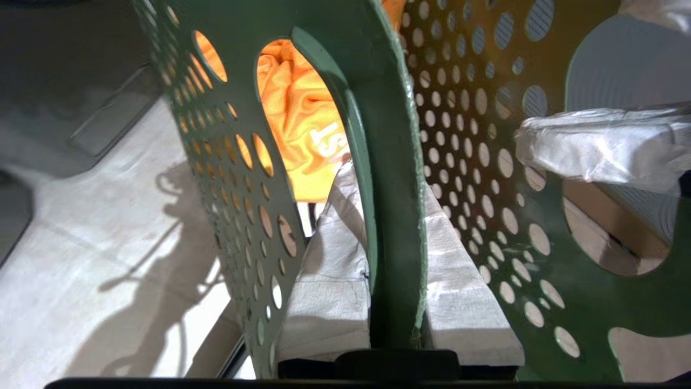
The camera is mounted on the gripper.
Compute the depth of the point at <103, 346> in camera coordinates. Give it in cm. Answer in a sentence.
Looking through the camera, the point at <103, 346> is about 61.4cm away.

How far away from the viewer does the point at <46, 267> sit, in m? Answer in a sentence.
From the viewpoint of this photo, the point at <46, 267> is 0.606m away.

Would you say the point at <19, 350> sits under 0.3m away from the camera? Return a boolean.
False

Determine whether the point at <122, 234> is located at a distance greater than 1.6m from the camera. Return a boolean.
False

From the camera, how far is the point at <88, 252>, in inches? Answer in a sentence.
In this image, the depth of the point at <88, 252> is roughly 24.8in.

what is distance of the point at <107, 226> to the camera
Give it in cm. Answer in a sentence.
Measured from the camera, the point at <107, 226> is 64.7cm away.

